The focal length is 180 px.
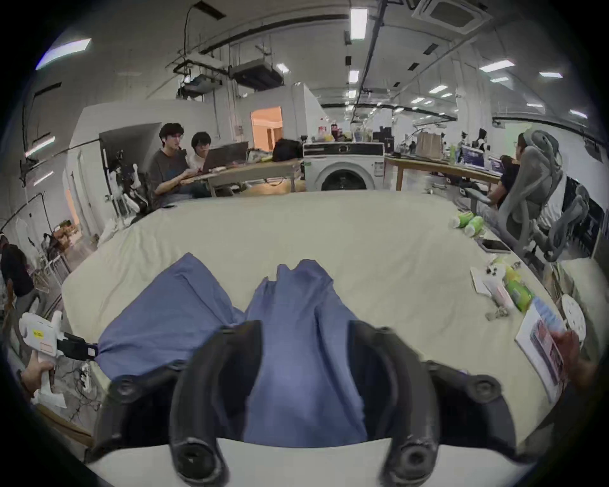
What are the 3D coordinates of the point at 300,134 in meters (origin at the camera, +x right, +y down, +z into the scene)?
(-0.116, -3.592, 5.250)

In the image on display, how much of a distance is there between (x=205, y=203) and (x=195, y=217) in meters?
0.27

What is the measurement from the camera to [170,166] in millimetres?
1261

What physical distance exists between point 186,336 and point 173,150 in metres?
1.73

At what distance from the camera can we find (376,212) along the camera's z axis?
65.2 centimetres

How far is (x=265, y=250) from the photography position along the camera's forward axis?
0.47m

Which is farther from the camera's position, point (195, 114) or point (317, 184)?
point (195, 114)

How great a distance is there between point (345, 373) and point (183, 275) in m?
0.41

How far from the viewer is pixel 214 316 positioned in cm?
28.0

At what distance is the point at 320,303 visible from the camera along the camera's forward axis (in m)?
0.29

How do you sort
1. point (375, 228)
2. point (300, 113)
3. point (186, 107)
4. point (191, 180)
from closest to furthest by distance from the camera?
point (375, 228), point (191, 180), point (186, 107), point (300, 113)

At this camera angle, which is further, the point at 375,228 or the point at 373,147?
the point at 373,147

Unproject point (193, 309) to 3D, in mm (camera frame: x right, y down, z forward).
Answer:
(-212, 127, 289)

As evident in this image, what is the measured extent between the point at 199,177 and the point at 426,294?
1.46 metres

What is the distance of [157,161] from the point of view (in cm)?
113.4

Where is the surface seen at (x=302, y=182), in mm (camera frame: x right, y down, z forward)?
(-15, -486, 1378)

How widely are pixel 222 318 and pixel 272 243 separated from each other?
0.857 ft

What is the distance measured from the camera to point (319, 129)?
142.0 cm

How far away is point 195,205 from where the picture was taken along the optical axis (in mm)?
1010

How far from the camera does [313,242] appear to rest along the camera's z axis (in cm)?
48.9

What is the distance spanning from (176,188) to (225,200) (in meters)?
0.73

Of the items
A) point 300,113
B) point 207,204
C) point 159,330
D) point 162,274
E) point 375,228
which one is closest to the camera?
point 159,330

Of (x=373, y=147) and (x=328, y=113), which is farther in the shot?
(x=328, y=113)
